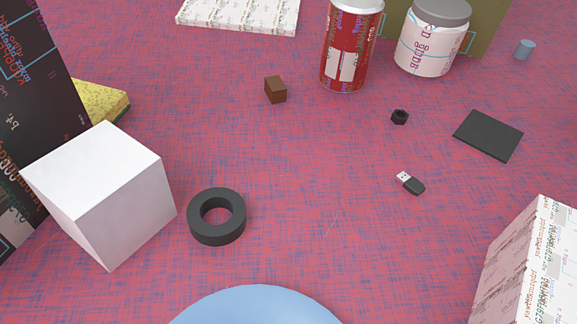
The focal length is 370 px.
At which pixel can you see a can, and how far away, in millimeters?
[349, 43], 450 millimeters

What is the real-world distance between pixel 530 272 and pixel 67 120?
1.315 ft

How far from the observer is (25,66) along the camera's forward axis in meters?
0.29

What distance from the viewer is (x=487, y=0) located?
0.53 meters

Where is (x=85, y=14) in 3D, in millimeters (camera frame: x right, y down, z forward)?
(-335, -244, 609)

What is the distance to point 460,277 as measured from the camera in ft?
1.12

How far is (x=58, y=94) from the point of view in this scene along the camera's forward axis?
0.33m

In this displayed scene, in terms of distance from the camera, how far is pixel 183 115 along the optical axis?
464 mm

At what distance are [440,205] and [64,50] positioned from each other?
55.3 centimetres

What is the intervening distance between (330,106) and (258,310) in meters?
0.29

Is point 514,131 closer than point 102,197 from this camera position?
No

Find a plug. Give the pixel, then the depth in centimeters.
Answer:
(411,184), 40.3 centimeters

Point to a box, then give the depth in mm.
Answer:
(104,192), 276 mm

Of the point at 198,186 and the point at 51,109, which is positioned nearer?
the point at 51,109

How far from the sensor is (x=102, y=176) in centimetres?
28.6

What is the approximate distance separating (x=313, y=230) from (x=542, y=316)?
193mm

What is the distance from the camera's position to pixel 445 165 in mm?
435

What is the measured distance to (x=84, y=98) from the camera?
43.5cm

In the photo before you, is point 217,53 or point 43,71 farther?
point 217,53

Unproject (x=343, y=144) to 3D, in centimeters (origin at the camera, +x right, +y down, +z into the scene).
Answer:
(6.7, -2.2, 44.8)
